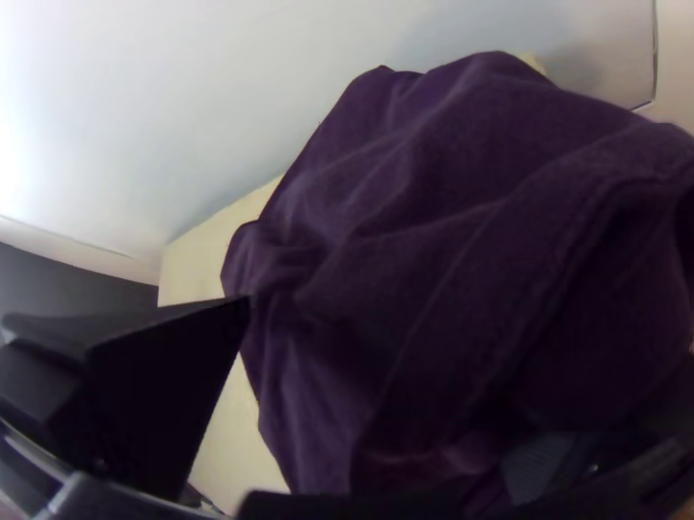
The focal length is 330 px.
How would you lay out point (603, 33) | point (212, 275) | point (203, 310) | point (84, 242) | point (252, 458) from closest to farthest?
point (203, 310), point (603, 33), point (252, 458), point (212, 275), point (84, 242)

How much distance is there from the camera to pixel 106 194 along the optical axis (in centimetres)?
73.0

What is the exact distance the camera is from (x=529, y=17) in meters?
0.30

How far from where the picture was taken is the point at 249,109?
1.625ft

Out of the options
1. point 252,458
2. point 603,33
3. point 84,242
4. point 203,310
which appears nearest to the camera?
point 203,310

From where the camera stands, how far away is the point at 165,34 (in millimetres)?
315

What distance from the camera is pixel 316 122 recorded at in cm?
54.2

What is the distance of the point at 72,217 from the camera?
851 mm

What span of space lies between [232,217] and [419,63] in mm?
524

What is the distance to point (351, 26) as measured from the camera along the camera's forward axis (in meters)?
0.34

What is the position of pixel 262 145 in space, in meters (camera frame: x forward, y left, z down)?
(0.598, 0.164, -0.218)

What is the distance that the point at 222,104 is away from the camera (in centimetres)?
47.7

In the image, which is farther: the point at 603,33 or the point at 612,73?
the point at 612,73

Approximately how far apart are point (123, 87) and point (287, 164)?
37.0cm

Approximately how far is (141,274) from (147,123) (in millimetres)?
1353

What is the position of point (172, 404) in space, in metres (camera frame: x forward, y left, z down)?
(0.065, 0.041, 0.036)

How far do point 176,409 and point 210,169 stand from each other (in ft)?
2.26

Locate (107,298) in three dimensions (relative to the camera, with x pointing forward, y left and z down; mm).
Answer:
(1586, 1416, 272)

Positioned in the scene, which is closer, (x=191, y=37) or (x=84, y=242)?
(x=191, y=37)

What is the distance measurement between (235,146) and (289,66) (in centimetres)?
23.5

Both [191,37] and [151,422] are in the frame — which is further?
[191,37]

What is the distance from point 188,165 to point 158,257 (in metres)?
0.80

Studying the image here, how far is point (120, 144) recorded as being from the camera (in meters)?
0.54
